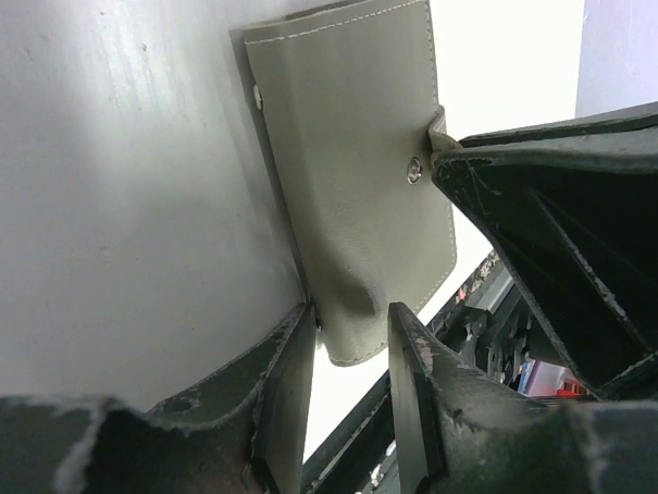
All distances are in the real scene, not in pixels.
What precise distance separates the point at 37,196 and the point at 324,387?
0.378 ft

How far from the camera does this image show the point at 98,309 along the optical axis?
0.097m

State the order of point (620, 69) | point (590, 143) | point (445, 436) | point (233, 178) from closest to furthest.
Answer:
point (445, 436) → point (590, 143) → point (233, 178) → point (620, 69)

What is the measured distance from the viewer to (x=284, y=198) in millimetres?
138

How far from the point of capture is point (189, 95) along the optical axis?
0.108m

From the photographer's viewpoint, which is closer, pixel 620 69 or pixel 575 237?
pixel 575 237

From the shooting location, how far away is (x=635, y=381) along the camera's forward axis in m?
0.095

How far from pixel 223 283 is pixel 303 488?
0.091 meters

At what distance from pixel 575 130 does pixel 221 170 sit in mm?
87

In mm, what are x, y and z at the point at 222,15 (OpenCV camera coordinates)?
(-25, -54, 112)

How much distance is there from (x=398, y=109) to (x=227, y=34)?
54mm

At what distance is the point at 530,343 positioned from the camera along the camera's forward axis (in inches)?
14.56

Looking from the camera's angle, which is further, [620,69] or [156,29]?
[620,69]

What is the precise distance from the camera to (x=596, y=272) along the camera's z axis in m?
0.103

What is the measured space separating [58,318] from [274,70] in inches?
2.80

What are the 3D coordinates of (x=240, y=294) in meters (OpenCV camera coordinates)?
(-0.024, 0.013, 0.129)

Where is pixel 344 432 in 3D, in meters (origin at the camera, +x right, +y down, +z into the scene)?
(0.006, 0.074, 0.186)

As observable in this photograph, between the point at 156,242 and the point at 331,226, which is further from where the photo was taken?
the point at 331,226

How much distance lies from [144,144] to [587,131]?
10.0 centimetres

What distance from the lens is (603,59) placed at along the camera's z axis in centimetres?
53.2

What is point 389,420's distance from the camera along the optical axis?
0.220 metres

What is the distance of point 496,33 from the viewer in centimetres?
27.1

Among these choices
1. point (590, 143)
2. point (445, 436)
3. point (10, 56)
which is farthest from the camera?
point (590, 143)
